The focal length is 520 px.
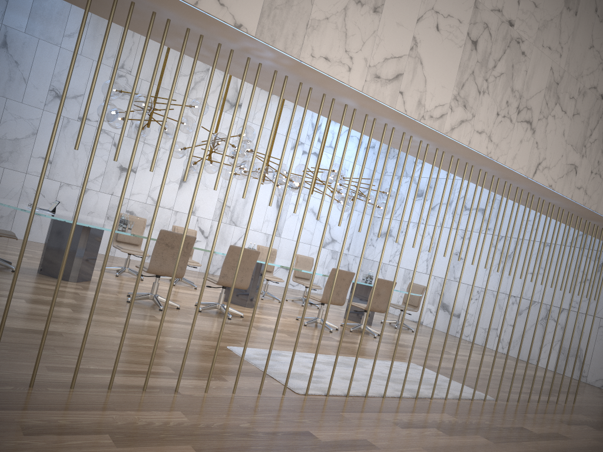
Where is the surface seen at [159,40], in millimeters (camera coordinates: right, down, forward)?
(-1092, -1432, 4026)

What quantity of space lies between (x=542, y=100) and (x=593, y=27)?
1.26 m

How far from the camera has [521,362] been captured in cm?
1048

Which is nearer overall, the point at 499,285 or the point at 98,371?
the point at 98,371

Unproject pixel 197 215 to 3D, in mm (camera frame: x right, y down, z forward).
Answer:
(-2391, -251, 12012)

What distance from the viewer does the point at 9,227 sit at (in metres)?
9.84

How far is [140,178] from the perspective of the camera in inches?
439

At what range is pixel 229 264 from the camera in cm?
712

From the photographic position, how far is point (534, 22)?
5.22 m

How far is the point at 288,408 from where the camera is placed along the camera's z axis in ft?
13.1

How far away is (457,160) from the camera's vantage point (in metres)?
5.22

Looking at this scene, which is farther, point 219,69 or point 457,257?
point 457,257

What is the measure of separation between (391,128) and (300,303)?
6699mm

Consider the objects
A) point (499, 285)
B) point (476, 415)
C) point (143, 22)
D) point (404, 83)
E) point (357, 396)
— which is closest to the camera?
point (143, 22)

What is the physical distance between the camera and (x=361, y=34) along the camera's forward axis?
13.0 feet

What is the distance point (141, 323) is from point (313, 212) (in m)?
8.73

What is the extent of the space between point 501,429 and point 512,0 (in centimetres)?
407

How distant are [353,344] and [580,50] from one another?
472 cm

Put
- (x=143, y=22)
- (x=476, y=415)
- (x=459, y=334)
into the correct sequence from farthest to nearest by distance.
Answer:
(x=459, y=334) > (x=476, y=415) > (x=143, y=22)

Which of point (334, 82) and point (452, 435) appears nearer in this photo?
point (334, 82)

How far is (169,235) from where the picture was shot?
6525 millimetres

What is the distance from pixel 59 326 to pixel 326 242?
10.1 m

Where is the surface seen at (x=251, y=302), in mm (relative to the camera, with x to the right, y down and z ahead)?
(-819, 1265, 8596)
